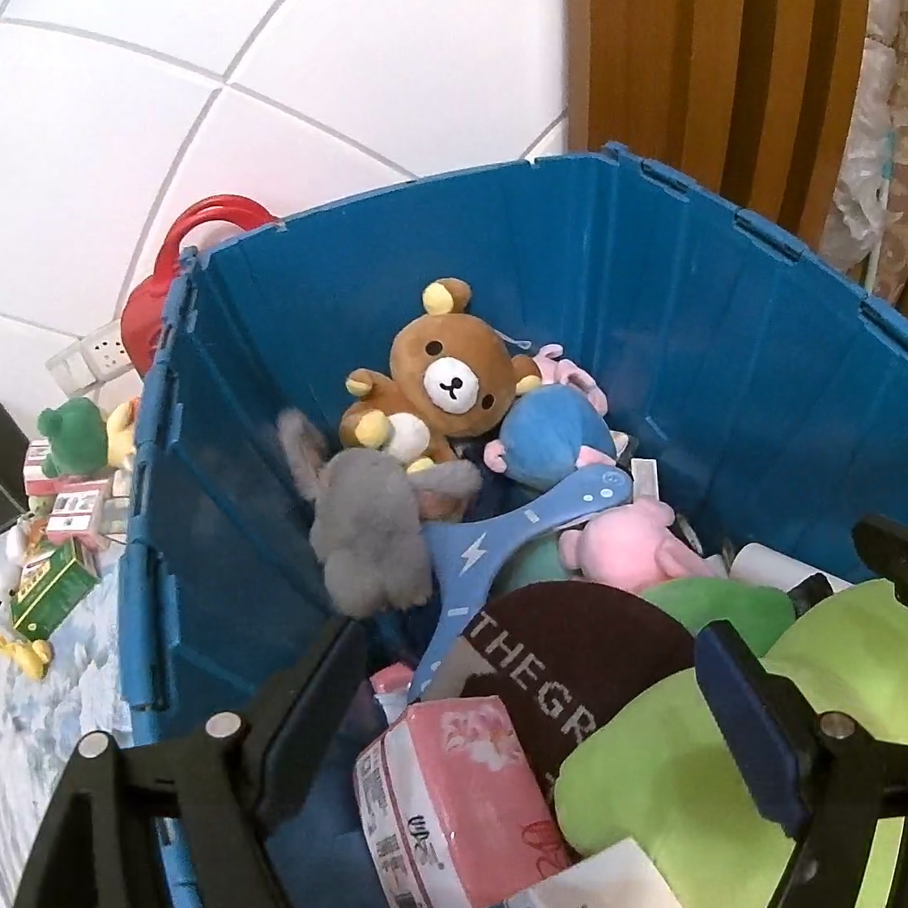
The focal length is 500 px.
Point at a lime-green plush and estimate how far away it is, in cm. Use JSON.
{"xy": [858, 665], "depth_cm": 13.5}
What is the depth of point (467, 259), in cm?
41.5
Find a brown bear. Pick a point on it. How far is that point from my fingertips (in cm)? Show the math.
Where the fingertips would meet: at (521, 618), depth ≈ 13.1 cm
Brown bear: at (447, 381), depth ≈ 38.2 cm
Ahead = object depth - fingertip depth = 38.2 - 13.1 = 25.1 cm
Right of the fingertips ≈ -5.9 cm
Down from the fingertips ≈ -11.8 cm
Distance = sqrt(ahead^2 + right^2 + down^2) = sqrt(25.1^2 + (-5.9)^2 + (-11.8)^2) = 28.4 cm
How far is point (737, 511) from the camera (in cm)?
39.0
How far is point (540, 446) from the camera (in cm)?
41.3
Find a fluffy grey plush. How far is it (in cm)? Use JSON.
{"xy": [366, 534], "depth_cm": 32.1}
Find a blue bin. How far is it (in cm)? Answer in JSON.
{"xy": [690, 283], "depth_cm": 35.2}
